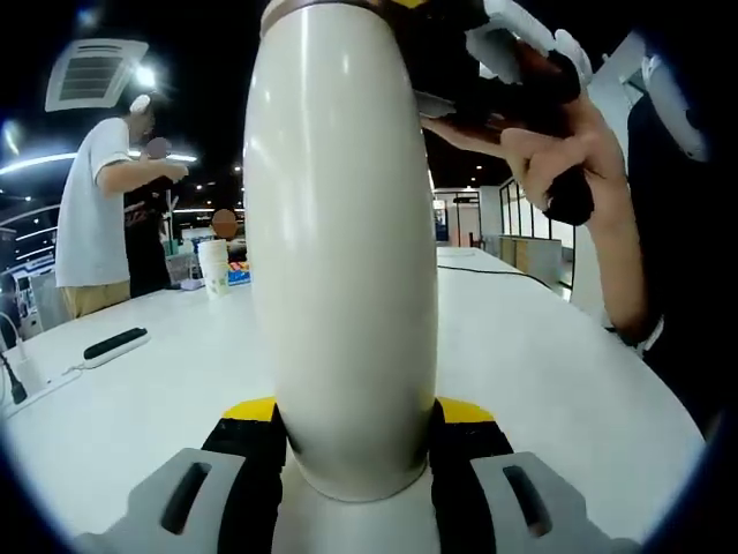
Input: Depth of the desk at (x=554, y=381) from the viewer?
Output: 144 millimetres
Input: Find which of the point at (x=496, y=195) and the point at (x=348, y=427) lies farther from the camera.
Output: the point at (x=496, y=195)
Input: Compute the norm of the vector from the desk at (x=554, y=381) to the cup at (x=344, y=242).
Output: 193 millimetres
